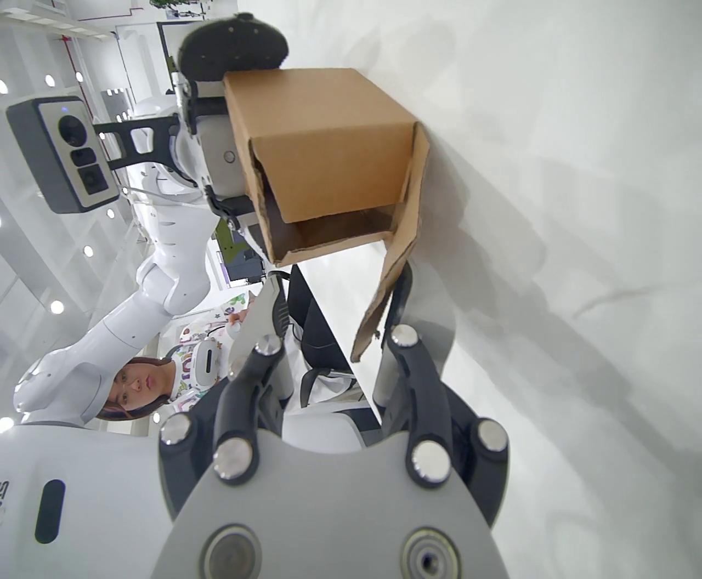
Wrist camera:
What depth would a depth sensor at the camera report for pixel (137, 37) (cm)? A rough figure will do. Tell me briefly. That's 414 cm.
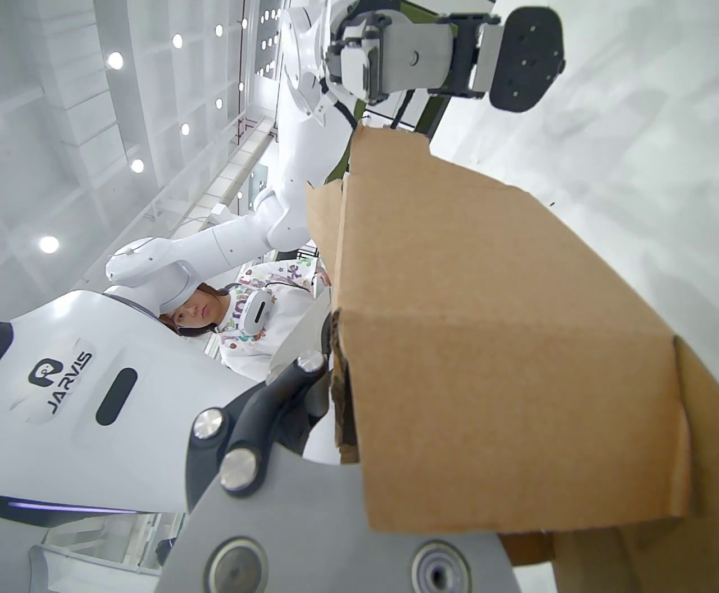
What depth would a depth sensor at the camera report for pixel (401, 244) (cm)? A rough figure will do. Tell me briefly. That's 7 cm.
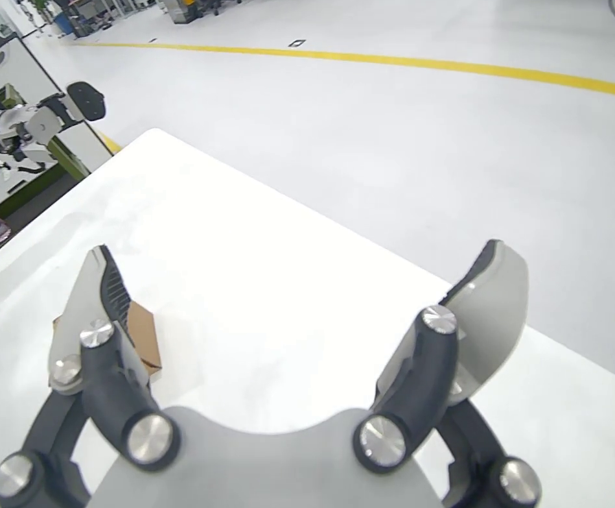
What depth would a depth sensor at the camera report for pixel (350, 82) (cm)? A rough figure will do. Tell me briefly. That's 175 cm.
